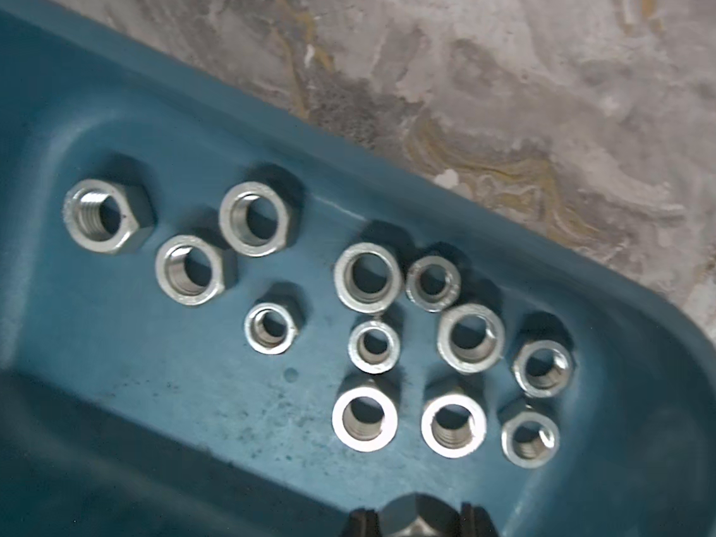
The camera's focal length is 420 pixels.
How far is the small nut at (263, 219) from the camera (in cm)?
14.0
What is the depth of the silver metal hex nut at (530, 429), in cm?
16.3
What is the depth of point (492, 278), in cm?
15.8
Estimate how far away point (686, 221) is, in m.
0.16
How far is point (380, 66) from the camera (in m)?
0.15
